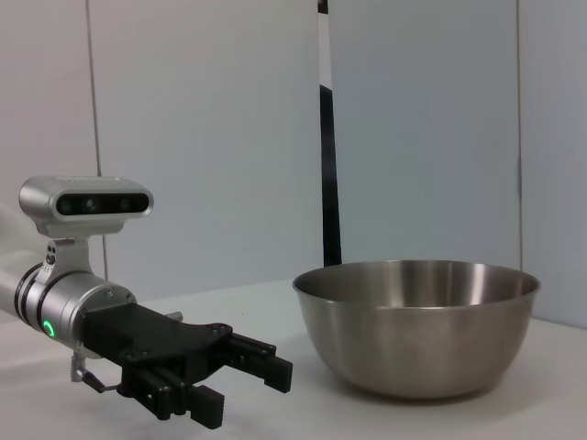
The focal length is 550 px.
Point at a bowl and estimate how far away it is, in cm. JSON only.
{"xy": [416, 329], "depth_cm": 42.4}
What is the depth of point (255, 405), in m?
0.47
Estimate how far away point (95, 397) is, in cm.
49.7
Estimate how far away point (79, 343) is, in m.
0.38
